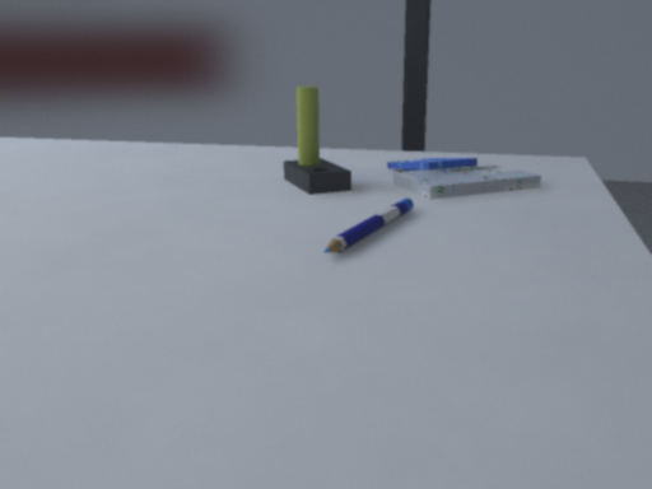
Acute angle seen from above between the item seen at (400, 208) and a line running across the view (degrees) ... 61 degrees
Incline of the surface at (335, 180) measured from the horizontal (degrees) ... 90 degrees
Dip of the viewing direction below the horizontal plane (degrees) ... 18 degrees
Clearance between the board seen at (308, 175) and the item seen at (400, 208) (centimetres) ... 7.3 cm
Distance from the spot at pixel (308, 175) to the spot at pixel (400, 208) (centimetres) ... 9.9 cm
